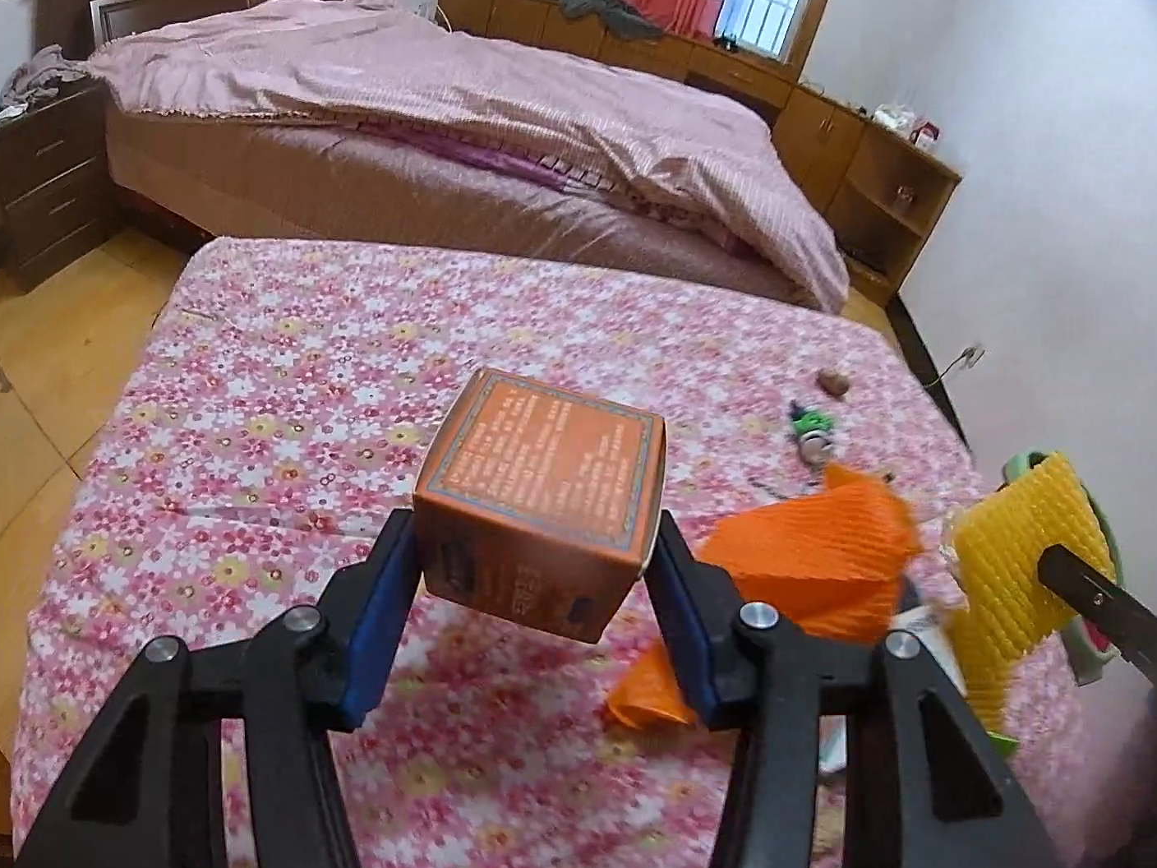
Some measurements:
The physical width of the box at (x=541, y=483) comes out to 4.9 centimeters.
The estimated depth of the box at (x=541, y=483) from the camera is 10.1 centimeters.
